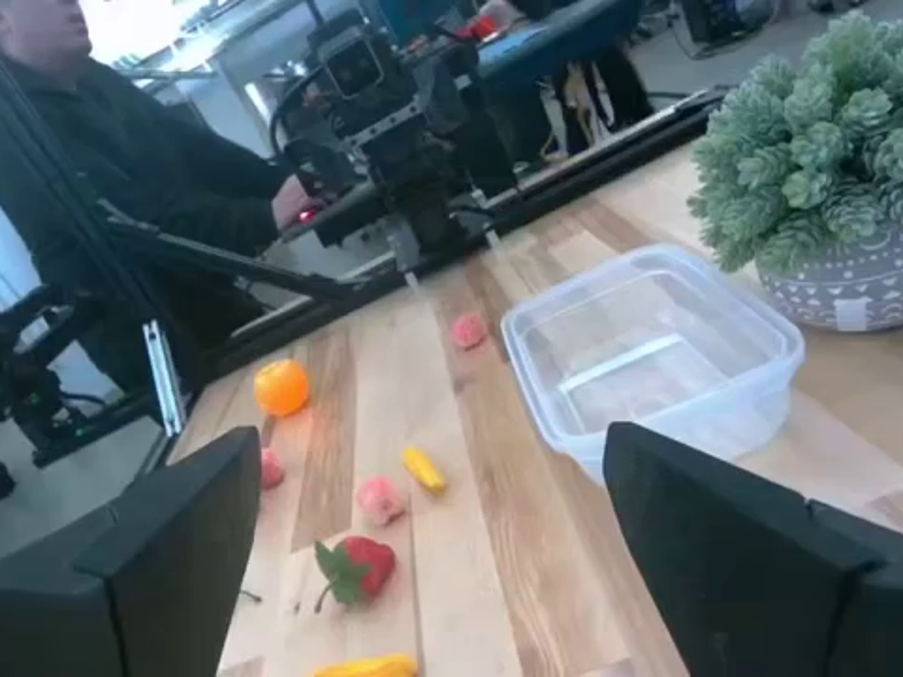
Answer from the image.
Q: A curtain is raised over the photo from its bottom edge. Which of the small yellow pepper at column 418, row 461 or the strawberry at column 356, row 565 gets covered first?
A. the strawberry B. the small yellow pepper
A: A. the strawberry
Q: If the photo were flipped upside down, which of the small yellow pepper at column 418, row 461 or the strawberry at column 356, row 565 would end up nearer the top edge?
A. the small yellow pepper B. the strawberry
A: B. the strawberry
